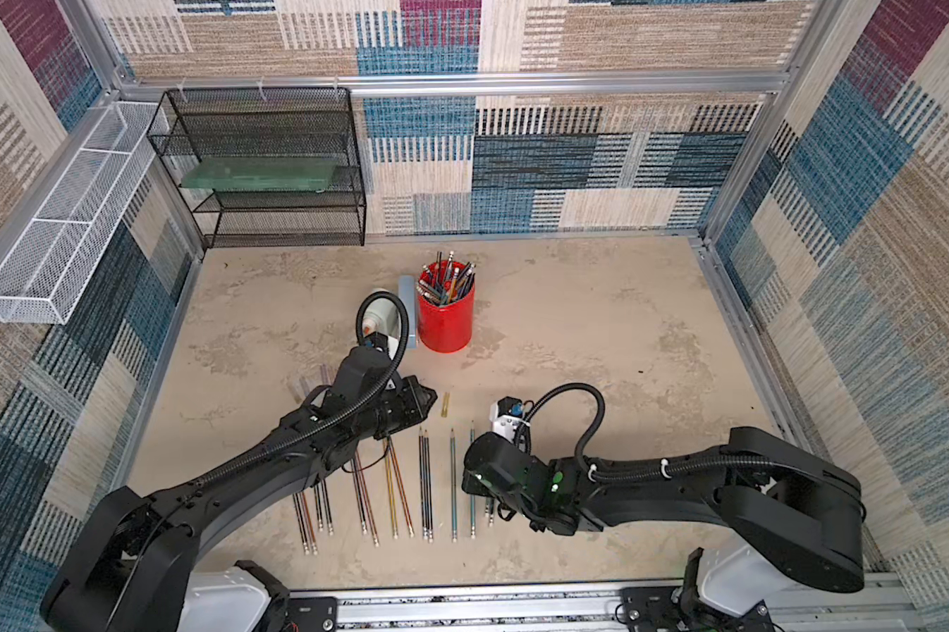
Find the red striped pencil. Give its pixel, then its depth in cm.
(310, 532), 83.1 cm
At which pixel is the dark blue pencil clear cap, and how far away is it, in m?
(419, 432), 0.934 m
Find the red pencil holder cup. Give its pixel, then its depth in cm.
(445, 287), 96.0 cm
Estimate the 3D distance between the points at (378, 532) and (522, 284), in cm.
56.9
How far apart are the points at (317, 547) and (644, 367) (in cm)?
65.8
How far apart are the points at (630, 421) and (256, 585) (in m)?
0.65
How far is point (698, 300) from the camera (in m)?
1.12
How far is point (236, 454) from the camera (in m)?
0.55
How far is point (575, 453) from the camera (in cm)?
64.3
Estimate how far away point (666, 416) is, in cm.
95.6
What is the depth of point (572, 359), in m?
1.03
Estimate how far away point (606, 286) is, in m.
1.15
